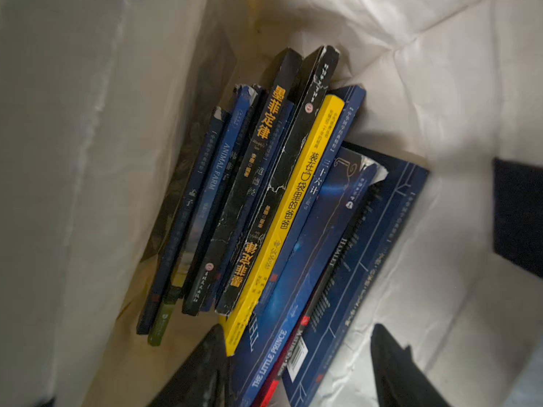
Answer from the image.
is pixel [206, 199] closer than 0.4 m to the camera
Yes or no?
Yes
is pixel [310, 399] closer than 0.08 m to the camera
Yes or no?
No
is pixel [365, 171] closer than 0.07 m to the camera
Yes or no?
No
is pixel [416, 123] closer than 0.3 m to the camera
Yes or no?
Yes
is pixel [197, 364] closer than 0.06 m to the camera
Yes or no?
No
is pixel [474, 66] closer than 0.15 m to the camera
Yes or no?
Yes
